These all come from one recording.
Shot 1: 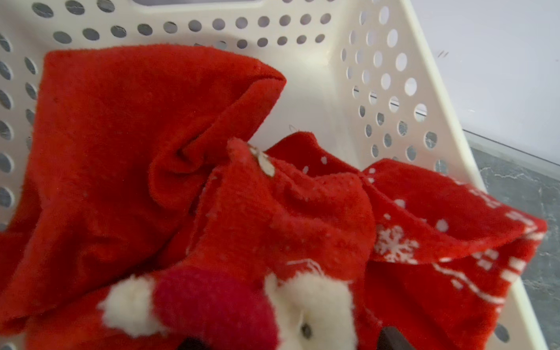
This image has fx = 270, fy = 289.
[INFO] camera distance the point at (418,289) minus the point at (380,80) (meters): -0.060
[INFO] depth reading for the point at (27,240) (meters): 0.097
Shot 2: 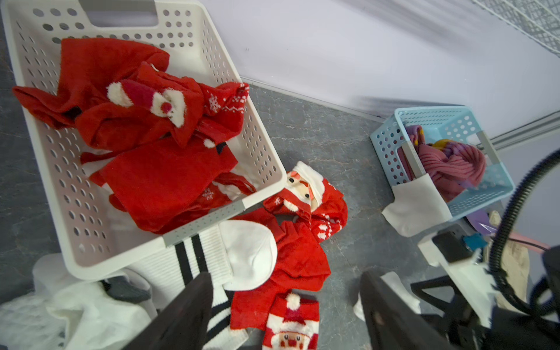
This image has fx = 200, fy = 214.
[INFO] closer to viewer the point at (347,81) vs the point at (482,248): point at (482,248)
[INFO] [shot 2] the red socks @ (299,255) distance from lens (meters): 0.271
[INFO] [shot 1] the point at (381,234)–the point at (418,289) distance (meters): 0.027
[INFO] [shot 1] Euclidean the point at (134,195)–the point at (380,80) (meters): 0.148
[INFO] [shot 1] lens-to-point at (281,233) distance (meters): 0.076
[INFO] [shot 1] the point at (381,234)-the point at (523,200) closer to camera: point at (381,234)
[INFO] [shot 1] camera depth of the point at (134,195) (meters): 0.115
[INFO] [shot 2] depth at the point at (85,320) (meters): 0.174
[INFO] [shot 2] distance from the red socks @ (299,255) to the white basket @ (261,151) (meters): 0.143
